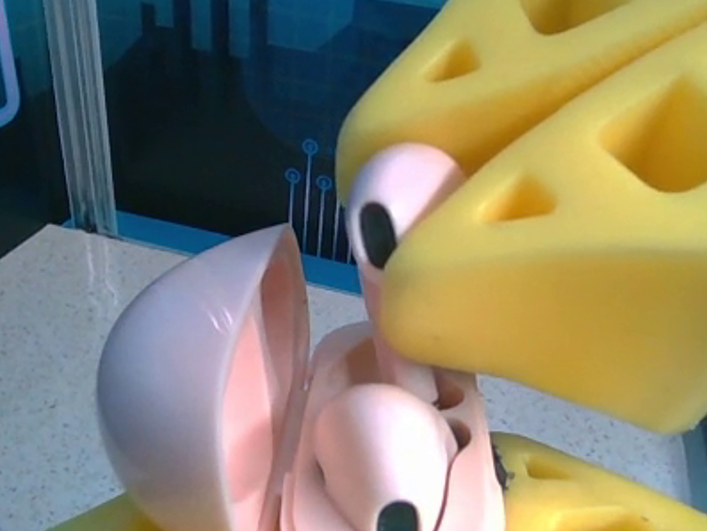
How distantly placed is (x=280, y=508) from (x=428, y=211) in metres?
0.03

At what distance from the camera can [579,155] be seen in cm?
6.0

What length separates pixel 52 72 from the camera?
0.75m

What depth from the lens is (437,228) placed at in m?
0.06

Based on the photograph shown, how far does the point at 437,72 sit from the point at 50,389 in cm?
60.6

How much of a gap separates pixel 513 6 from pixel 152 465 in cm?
5.6

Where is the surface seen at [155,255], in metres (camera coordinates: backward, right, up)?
(-0.780, -0.218, 0.012)

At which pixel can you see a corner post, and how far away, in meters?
(56,8), 0.715 meters

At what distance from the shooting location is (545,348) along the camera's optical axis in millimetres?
67

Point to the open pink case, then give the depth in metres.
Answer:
(207, 400), 0.057 metres

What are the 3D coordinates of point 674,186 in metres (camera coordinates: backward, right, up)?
(-0.066, 0.031, 0.008)

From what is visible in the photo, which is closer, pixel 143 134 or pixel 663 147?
pixel 663 147

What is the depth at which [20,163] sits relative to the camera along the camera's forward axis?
0.74 metres

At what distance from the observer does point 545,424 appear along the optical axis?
605mm

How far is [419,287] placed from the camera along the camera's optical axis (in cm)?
6.2

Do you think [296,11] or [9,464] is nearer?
[9,464]

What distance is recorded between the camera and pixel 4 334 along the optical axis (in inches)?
25.84

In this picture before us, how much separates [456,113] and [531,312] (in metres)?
0.02

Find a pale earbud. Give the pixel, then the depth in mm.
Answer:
[394,212], 64 mm

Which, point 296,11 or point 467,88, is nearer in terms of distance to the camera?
point 467,88
